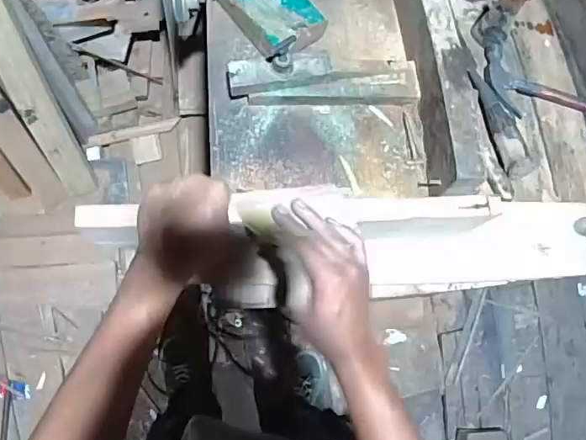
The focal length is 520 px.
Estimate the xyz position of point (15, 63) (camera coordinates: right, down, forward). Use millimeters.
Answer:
(-567, -319, 919)

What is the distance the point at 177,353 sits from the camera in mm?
1343

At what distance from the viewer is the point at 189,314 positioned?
4.552 feet

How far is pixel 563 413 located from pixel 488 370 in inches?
13.43

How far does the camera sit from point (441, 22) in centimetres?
65.1

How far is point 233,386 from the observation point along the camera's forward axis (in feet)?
4.497

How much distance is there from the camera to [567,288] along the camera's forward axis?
1.540 metres

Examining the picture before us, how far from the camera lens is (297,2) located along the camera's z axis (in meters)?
0.702

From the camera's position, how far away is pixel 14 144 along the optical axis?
1.103 meters

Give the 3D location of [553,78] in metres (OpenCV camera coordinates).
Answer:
(0.446, -0.227, 0.771)

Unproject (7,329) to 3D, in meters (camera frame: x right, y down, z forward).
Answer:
(-0.822, 0.336, 1.326)

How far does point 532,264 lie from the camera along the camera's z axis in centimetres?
67.2

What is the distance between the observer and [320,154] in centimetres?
70.1
